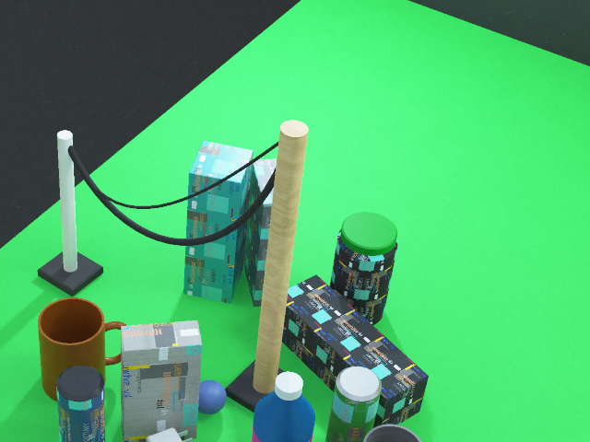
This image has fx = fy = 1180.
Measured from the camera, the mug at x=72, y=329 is 1.48 m away.
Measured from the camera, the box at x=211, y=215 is 1.52 m away.
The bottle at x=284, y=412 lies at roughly 1.28 m from the camera.
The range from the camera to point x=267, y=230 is 1.52 m.
